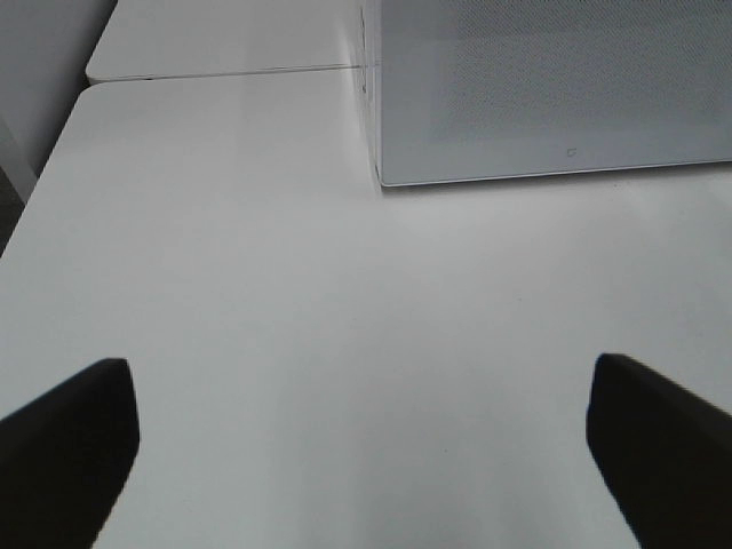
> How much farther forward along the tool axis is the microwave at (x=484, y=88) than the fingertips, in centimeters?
Around 36.3 centimeters to go.
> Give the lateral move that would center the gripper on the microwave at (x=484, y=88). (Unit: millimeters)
Probably 101 millimeters right.
